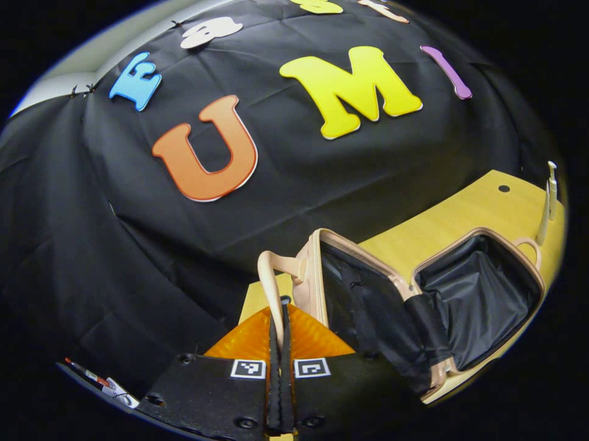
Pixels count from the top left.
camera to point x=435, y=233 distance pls Roughly 44.1 centimetres.
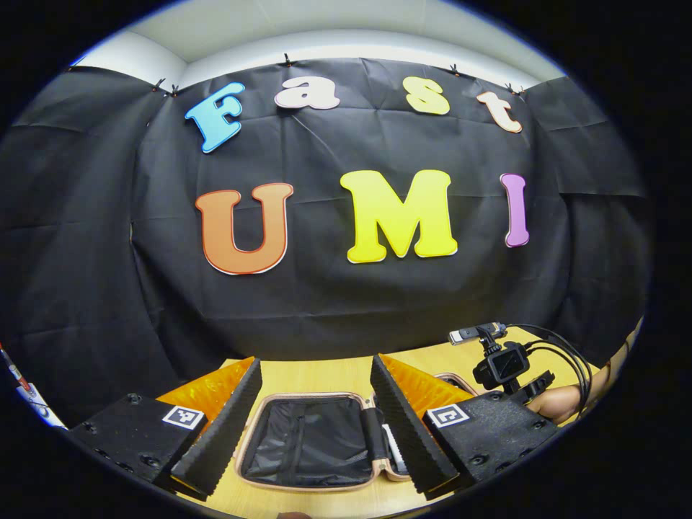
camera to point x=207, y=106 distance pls Roughly 51.1 centimetres.
